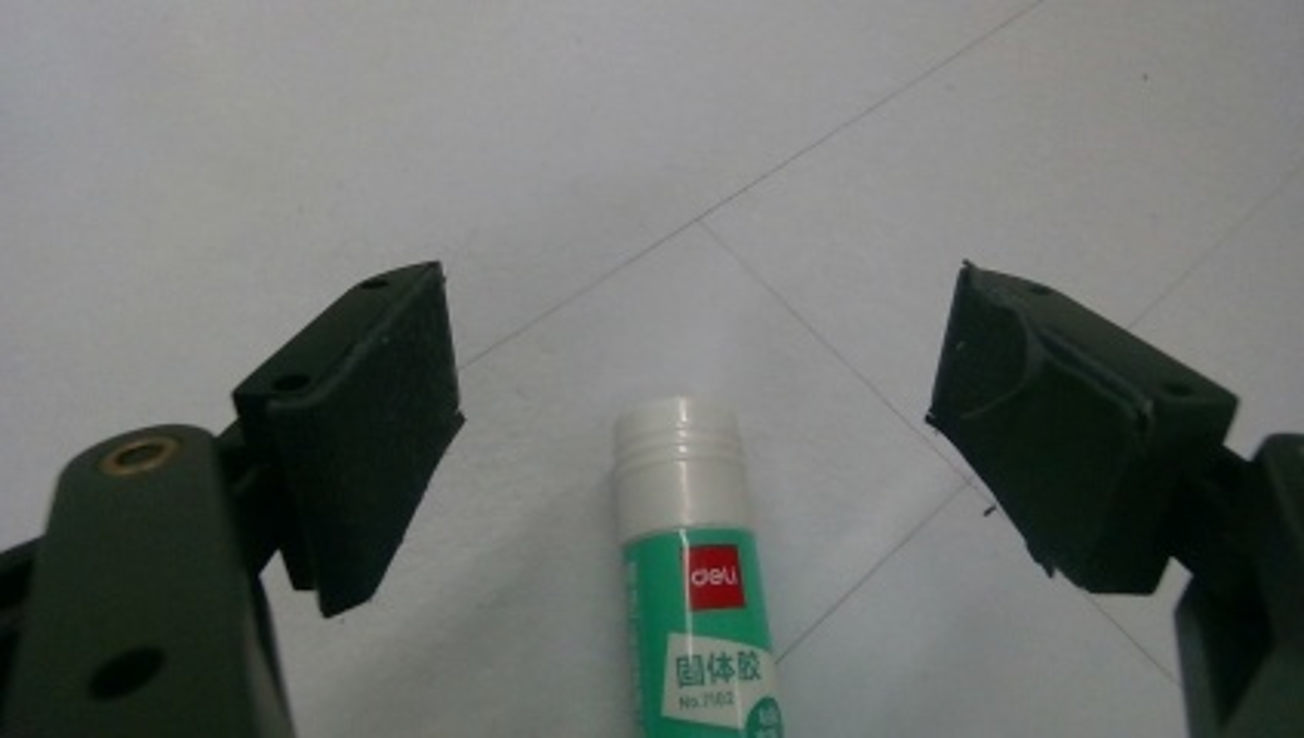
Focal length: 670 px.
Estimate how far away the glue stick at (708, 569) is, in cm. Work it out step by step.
Real size ≈ 2.2 cm
Edge pixels: (629, 580), (757, 563)
Size in the image = √((757 - 629)² + (580 - 563)²) = 129 px
Distance = focal length · real size / size in the image = 670 · 2.2 / 129 = 11.4 cm
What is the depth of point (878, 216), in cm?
17.8
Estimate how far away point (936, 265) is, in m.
0.171
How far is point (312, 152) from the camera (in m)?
0.185
